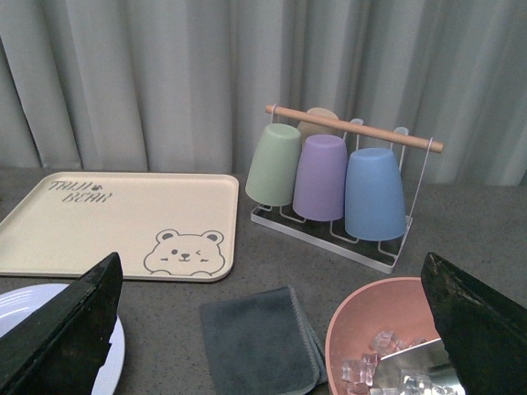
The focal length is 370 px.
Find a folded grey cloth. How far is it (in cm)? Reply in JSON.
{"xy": [257, 341], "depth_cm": 40.4}
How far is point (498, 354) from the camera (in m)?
0.07
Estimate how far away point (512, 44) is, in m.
0.60
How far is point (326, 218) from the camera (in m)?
0.51
